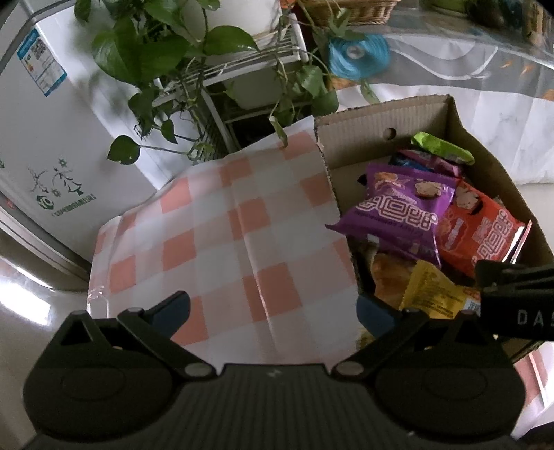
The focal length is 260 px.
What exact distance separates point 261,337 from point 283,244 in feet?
0.363

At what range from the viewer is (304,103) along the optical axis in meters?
0.362

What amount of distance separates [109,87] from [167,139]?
0.176m

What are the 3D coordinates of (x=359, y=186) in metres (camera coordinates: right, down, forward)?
(0.105, -0.058, 0.303)

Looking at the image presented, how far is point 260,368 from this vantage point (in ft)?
0.199

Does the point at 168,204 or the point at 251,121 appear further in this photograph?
the point at 251,121

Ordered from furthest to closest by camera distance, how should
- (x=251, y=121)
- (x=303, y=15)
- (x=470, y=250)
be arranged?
(x=251, y=121), (x=303, y=15), (x=470, y=250)

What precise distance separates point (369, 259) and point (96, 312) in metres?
0.403

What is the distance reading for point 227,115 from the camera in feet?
1.990

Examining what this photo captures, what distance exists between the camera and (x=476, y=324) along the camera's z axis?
69 millimetres

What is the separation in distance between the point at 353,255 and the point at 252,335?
0.133m

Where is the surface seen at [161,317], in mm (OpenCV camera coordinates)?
(-50, 37, 103)

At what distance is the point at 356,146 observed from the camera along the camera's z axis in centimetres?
29.9

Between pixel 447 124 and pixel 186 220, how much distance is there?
406 mm

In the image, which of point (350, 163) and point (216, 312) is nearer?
point (216, 312)

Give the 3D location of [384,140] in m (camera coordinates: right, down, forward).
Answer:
(0.142, -0.119, 0.294)

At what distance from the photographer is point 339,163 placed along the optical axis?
321mm

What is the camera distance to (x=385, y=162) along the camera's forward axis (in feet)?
1.010

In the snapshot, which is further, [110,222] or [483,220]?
[110,222]

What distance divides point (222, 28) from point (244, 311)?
0.329 m

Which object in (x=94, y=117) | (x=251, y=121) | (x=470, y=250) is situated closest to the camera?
(x=470, y=250)

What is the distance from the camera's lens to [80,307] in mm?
734

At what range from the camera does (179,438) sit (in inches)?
1.40
